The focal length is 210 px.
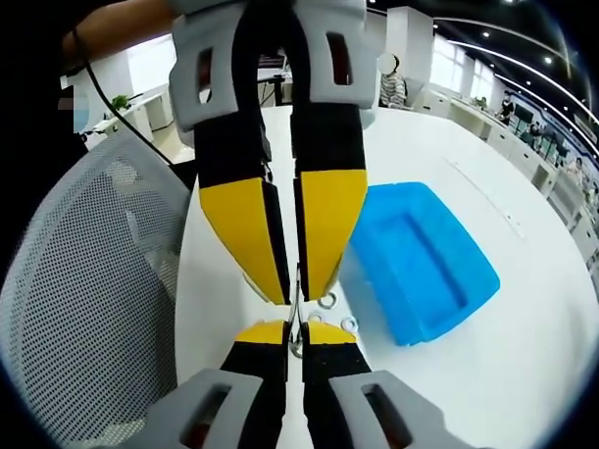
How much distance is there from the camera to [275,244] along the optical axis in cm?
6.7

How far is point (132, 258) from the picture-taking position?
0.558 ft

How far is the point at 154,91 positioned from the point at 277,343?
4.769m

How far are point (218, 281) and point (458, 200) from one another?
0.405m

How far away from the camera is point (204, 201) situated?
0.060 meters

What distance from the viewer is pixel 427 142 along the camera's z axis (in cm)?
48.8

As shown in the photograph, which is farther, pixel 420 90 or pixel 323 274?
pixel 420 90

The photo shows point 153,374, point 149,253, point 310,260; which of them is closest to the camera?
point 310,260

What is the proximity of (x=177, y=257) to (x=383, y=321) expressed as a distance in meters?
0.260

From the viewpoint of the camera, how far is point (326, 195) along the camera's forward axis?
0.062m

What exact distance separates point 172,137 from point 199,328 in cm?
334.7

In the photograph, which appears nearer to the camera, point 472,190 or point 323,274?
point 323,274

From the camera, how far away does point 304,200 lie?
6.2cm

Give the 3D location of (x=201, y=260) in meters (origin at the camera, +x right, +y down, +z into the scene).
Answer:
(-0.111, 0.040, 0.214)

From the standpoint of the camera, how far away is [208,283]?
0.634 feet

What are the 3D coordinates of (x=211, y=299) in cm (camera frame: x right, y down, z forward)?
(-8.7, 7.3, 18.1)

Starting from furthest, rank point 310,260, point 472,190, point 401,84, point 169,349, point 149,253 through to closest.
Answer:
point 401,84 → point 472,190 → point 149,253 → point 169,349 → point 310,260

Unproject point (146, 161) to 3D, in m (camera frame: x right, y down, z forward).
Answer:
(-0.215, -0.090, 0.224)

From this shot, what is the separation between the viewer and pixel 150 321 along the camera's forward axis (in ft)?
0.530

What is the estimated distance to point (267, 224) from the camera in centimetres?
6.3

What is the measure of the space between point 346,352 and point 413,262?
177 mm

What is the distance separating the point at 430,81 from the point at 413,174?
4871 mm

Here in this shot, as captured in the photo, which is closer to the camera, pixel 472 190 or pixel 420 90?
pixel 472 190
